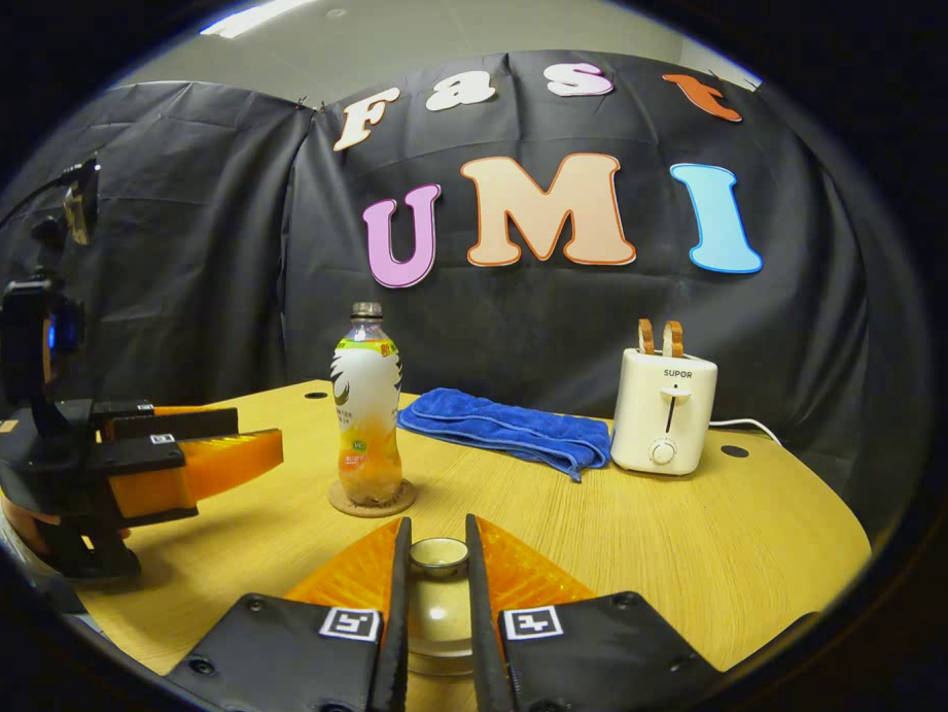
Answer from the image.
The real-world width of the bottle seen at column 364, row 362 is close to 5.3 centimeters.
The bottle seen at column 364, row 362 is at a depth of 25.6 centimeters.
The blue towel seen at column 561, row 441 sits 42.3 centimeters from the camera.
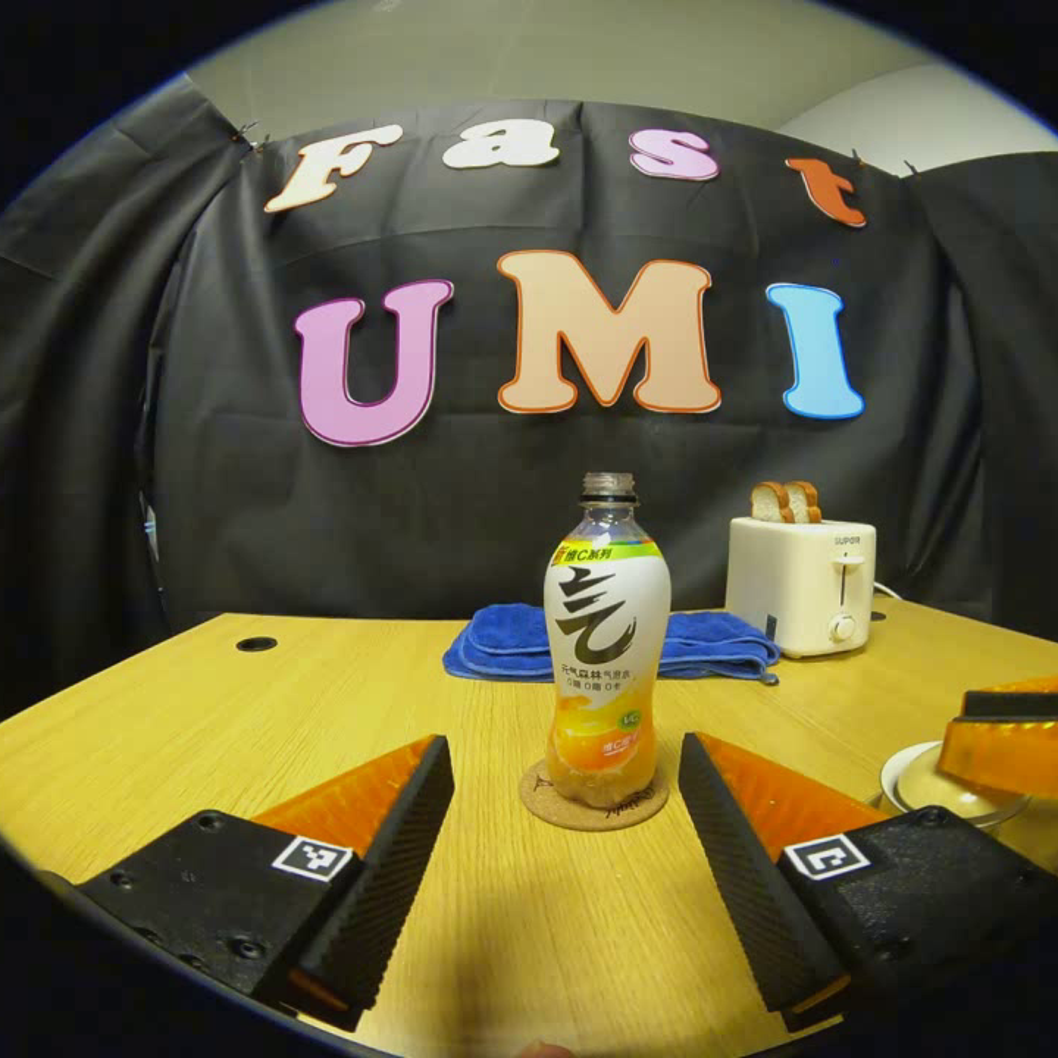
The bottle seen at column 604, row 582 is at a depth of 20.0 centimeters.
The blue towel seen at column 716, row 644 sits 45.4 centimeters from the camera.
